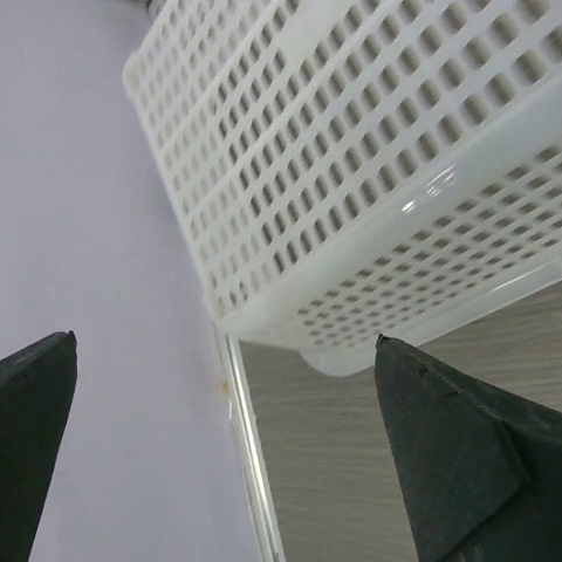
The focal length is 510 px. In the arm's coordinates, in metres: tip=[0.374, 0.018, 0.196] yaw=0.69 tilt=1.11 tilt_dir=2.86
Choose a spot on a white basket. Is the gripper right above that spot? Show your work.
White basket: pixel (420, 151)
Where the gripper would land: (480, 308)
Error right in the picture: about 0.021 m, ignoring height (the point only appears left of the landing spot because of the viewpoint)
Error up in the picture: about 0.063 m
Picture right, in the arm's axes = (cos(yaw), sin(yaw)) = (cos(0.69), sin(0.69)) = (0.771, 0.637)
Picture up, in the arm's axes = (-sin(yaw), cos(yaw)) = (-0.637, 0.771)
Move = error right * picture right + error up * picture up = 0.021 * (0.771, 0.637) + 0.063 * (-0.637, 0.771) = (-0.024, 0.062) m
Goal = tip + move = (0.374, 0.018) + (-0.024, 0.062) = (0.350, 0.080) m
Distance to move = sqrt((-0.024)^2 + 0.062^2) = 0.066 m
Lined up (within 0.02 m)? 0.066 >= 0.02, so no
